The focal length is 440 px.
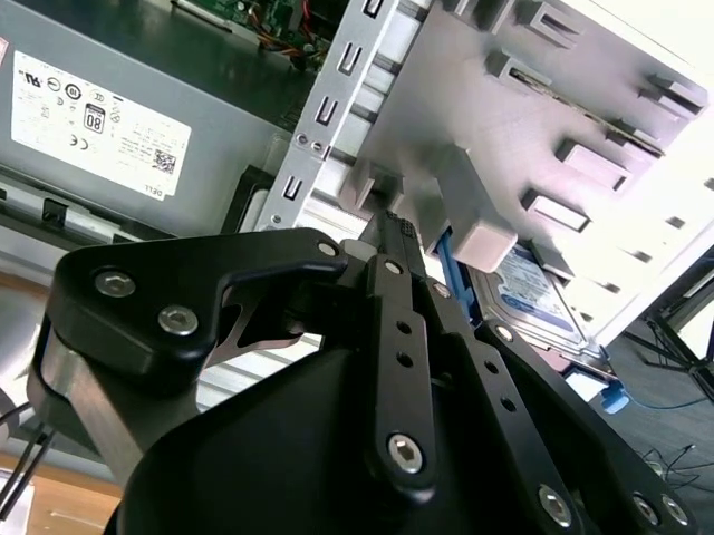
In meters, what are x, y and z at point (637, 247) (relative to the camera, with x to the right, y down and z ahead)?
(0.258, -0.016, 0.401)

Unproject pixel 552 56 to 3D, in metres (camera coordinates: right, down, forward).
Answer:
(0.141, -0.150, 0.313)

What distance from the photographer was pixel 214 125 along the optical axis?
199 millimetres

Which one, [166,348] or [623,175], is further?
[623,175]

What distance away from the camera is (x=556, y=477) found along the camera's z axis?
0.071 metres

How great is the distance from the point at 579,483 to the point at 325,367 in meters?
0.056

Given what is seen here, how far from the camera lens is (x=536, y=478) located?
68mm

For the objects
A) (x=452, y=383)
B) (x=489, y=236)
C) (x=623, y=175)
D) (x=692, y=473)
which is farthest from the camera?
(x=692, y=473)

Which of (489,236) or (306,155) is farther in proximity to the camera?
(489,236)

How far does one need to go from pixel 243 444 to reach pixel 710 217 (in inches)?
18.19

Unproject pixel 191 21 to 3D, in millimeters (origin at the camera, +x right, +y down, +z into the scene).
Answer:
(-110, -162, 291)

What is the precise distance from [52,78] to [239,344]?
0.169 metres

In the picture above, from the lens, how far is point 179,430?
6.1cm

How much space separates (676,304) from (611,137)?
1232 mm

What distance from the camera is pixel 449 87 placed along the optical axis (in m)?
0.329

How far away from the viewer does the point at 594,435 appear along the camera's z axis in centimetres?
9.1

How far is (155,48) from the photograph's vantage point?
8.25 inches

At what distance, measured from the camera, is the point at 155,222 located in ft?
0.740

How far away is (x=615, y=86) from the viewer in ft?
1.057

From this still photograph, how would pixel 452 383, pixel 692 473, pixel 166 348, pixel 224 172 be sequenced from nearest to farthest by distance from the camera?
pixel 166 348
pixel 452 383
pixel 224 172
pixel 692 473

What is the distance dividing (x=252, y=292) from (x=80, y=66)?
0.160 m

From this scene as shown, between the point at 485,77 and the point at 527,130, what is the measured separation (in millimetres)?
54

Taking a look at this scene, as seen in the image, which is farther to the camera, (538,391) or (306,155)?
(306,155)
